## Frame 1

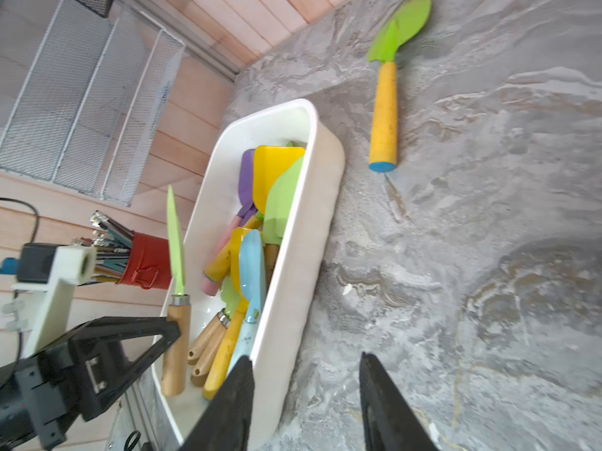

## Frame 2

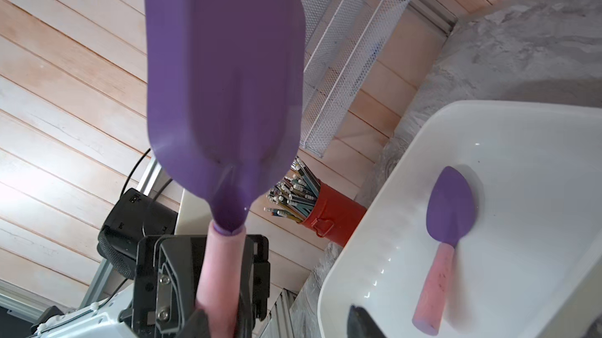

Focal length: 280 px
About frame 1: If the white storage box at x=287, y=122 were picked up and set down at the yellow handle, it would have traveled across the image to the right.
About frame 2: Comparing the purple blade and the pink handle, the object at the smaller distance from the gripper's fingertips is the pink handle.
